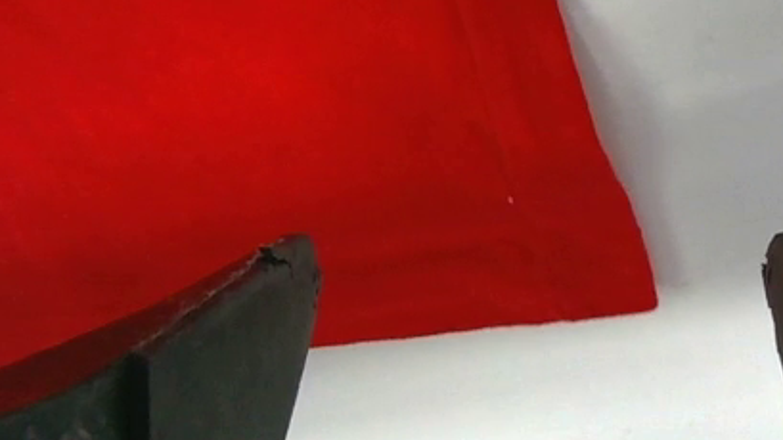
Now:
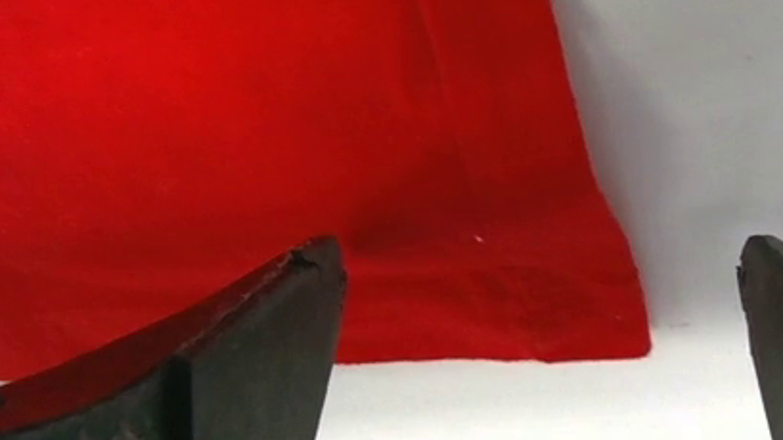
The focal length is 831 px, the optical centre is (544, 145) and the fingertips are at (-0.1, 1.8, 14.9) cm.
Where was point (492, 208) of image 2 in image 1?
[522, 182]
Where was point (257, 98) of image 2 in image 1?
[336, 95]
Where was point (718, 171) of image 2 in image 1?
[701, 137]
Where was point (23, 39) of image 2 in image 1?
[160, 55]
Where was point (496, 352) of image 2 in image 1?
[528, 316]
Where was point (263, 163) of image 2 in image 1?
[338, 151]
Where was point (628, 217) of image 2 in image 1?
[631, 181]
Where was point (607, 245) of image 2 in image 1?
[615, 207]
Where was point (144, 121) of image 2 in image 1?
[247, 120]
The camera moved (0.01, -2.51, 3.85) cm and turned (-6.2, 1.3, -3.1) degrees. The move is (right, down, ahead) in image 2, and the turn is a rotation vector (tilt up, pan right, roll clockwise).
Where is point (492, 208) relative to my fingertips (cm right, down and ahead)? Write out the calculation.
Same point in image 1: (522, 182)
Lens distortion: small
Corrected for the turn = (522, 182) rotated by (6.2, -1.3, 3.1) degrees = (504, 90)
Parallax in y = 90 - 208 = -118 px
Pixels from centre = 90 - 145 = -55 px
Depth = (focal length · move down - pixels from centre · move ahead) / parallax = (831 · (-2.51) - (-55) · 3.85) / (-118) = (-2085.81 - (-211.75)) / (-118) = -1874.06 / (-118) = 15.9 cm
Right of the camera = (x - centre x) · depth / focal length = (492 - 544) · 15.9 / 831 = -1.0 cm
Down from the camera = (y - centre y) · depth / focal length = (208 - 145) · 15.9 / 831 = 1.2 cm
Offset = (right, down, depth) - fingertips = (-1.0, 1.2, 15.9) - (-0.1, 1.8, 14.9) = (-0.9, -0.6, 1.0) cm
Would closing now pinch that exact spot? maybe
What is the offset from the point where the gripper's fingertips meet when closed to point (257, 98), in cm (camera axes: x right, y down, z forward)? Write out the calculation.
Same point in image 1: (336, 95)
Lens distortion: small
Corrected for the turn = (336, 95) rotated by (6.2, -1.3, 3.1) degrees = (318, -9)
Parallax in y = -9 - 98 = -107 px
Pixels from centre = -9 - 145 = -154 px
Depth = (focal length · move down - pixels from centre · move ahead) / parallax = (831 · (-2.51) - (-154) · 3.85) / (-107) = (-2085.81 - (-592.9)) / (-107) = -1492.91 / (-107) = 14.0 cm
Right of the camera = (x - centre x) · depth / focal length = (257 - 544) · 14.0 / 831 = -4.8 cm
Down from the camera = (y - centre y) · depth / focal length = (98 - 145) · 14.0 / 831 = -0.8 cm
Offset = (right, down, depth) - fingertips = (-4.8, -0.8, 14.0) - (-0.1, 1.8, 14.9) = (-4.7, -2.6, -0.9) cm
Would closing now pinch that exact spot? no
